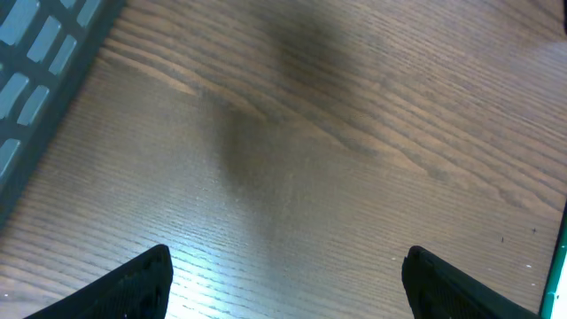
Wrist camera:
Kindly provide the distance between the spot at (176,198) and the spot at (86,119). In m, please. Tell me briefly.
Somewhere around 0.096 meters.

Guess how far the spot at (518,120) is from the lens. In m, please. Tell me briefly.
Looks like 0.296 meters.

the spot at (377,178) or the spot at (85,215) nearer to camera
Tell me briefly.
The spot at (85,215).

